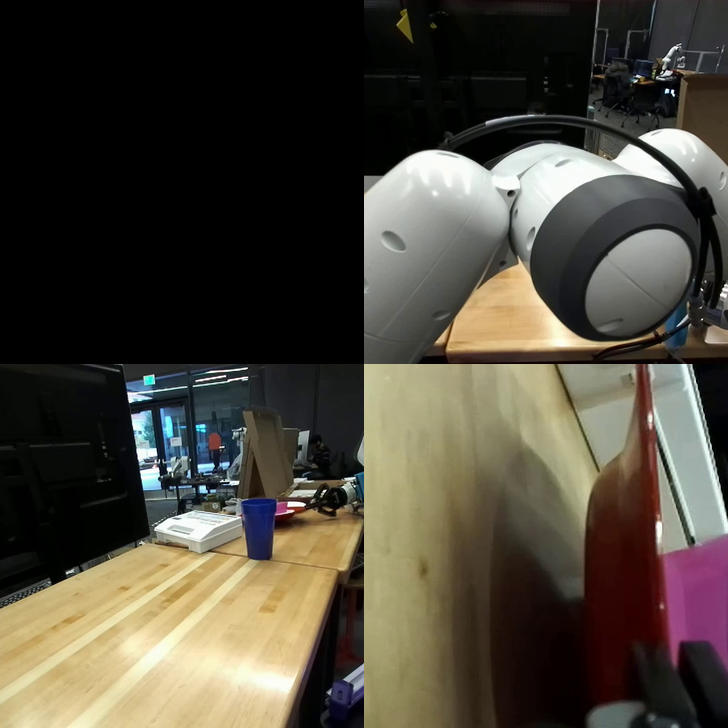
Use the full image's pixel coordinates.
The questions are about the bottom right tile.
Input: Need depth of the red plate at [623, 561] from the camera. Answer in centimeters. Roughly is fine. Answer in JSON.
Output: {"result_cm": 20}
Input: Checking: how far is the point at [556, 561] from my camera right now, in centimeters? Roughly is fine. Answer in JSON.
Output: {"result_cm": 30}
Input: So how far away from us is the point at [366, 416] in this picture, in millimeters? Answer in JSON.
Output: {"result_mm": 164}
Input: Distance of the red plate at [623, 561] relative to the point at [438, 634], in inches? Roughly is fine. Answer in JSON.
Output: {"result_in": 2}
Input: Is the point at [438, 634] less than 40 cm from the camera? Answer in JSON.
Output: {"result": true}
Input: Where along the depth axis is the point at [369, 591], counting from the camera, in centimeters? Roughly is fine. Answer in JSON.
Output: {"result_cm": 14}
